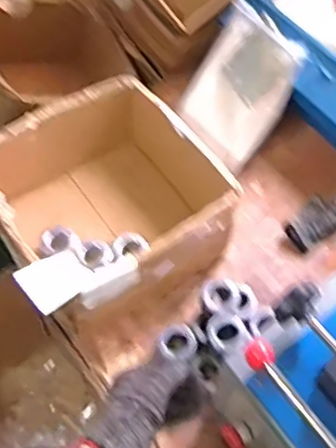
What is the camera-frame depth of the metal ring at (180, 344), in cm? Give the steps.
Edges: (157, 342), (198, 342)
Actual span across the line of sight ~ 6.4 cm
Span in pixels = 198 - 157 = 41 px
Focal length ~ 610 px
Distance from the camera = focal length * actual span / span in pixels = 610 * 6.4 / 41 = 95.2 cm
